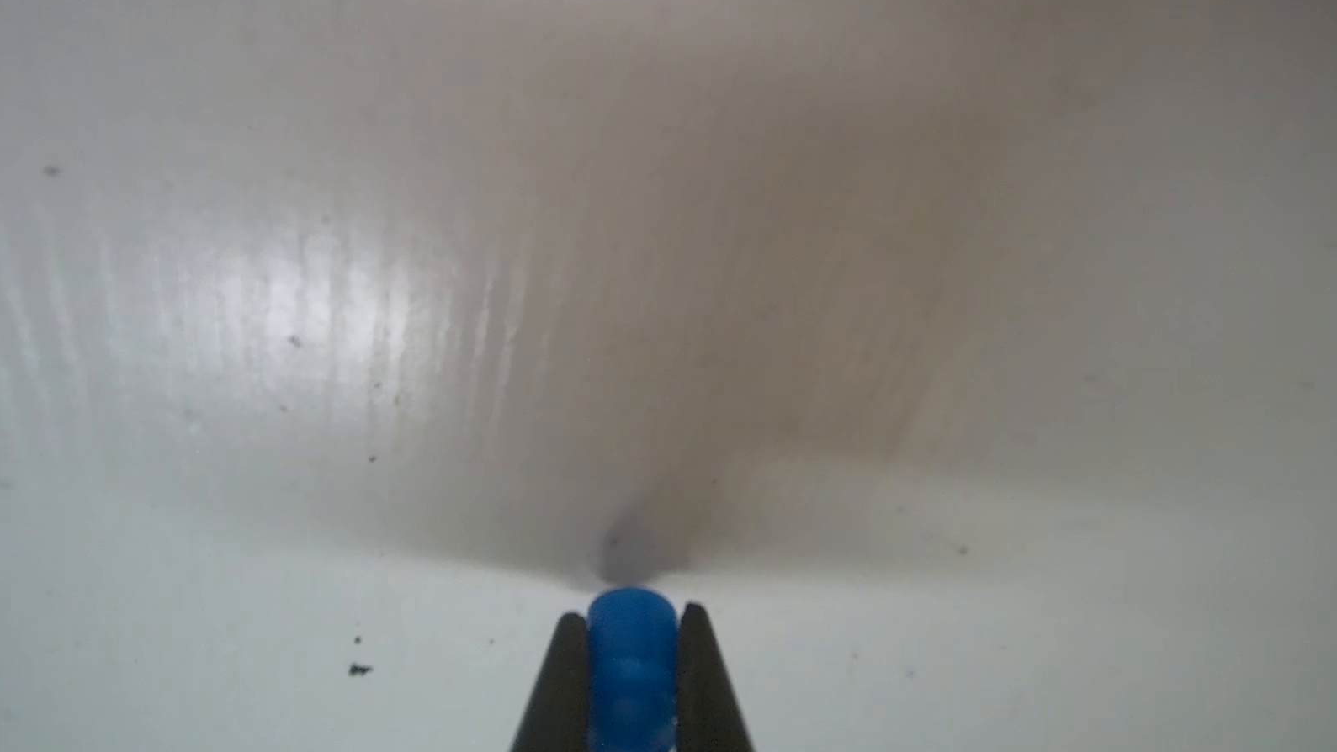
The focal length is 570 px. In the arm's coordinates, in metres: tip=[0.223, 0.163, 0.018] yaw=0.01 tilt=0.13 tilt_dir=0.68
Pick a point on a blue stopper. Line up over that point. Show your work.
Blue stopper: pixel (632, 696)
Spot straight below the gripper: (619, 647)
Offset right in the picture: about 0.000 m
Offset up in the picture: about 0.004 m
Picture right, in the arm's axes = (cos(yaw), sin(yaw)) = (cos(0.01), sin(0.01)) = (1.000, 0.010)
Picture up, in the arm's axes = (-sin(yaw), cos(yaw)) = (-0.010, 1.000)
Move = offset right * picture right + offset up * picture up = 0.000 * (1.000, 0.010) + 0.004 * (-0.010, 1.000) = (0.000, 0.004) m
Target = tip + move = (0.223, 0.163) + (0.000, 0.004) = (0.223, 0.167) m
Length of the move = sqrt(0.000^2 + 0.004^2) = 0.004 m
Lined up before the move (within 0.02 m)? 0.004 < 0.02, so yes
